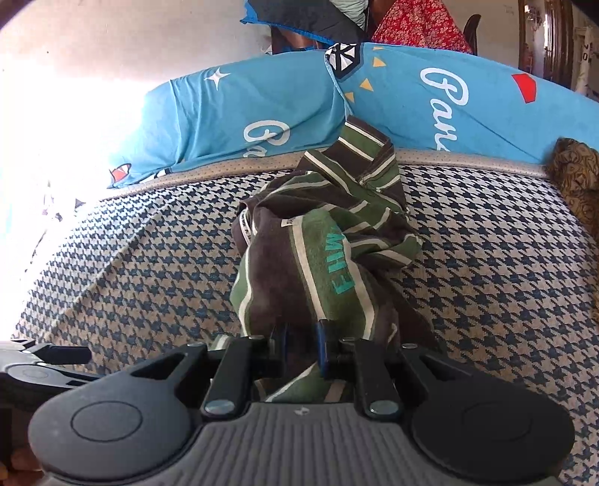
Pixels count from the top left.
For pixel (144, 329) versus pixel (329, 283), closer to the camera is pixel (329, 283).
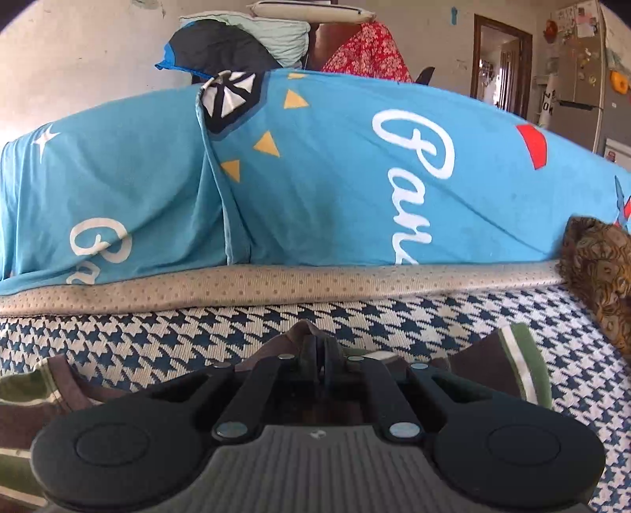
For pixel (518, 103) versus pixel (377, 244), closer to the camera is pixel (377, 244).
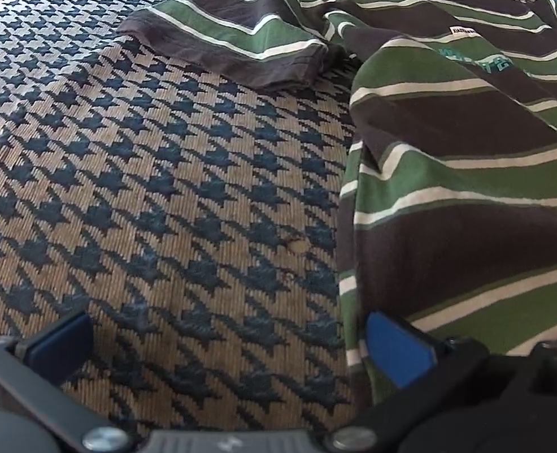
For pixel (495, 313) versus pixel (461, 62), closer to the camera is pixel (495, 313).
